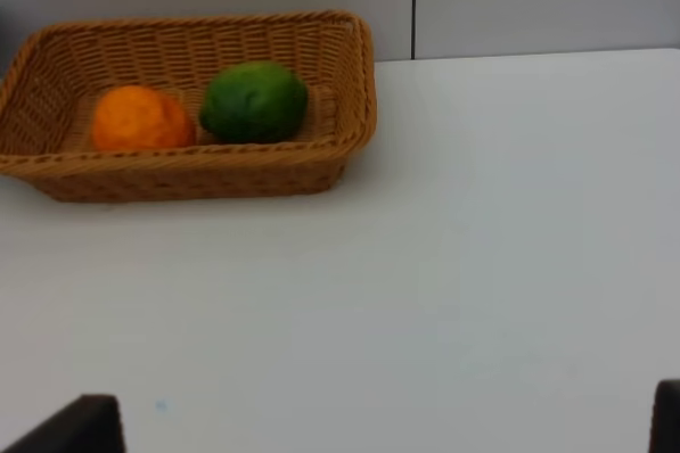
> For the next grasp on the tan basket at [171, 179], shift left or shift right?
Left.
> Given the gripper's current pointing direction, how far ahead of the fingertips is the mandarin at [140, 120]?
408 mm.
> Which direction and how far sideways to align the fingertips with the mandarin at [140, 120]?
154 mm to the left.
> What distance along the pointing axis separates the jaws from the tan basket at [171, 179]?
404 mm.
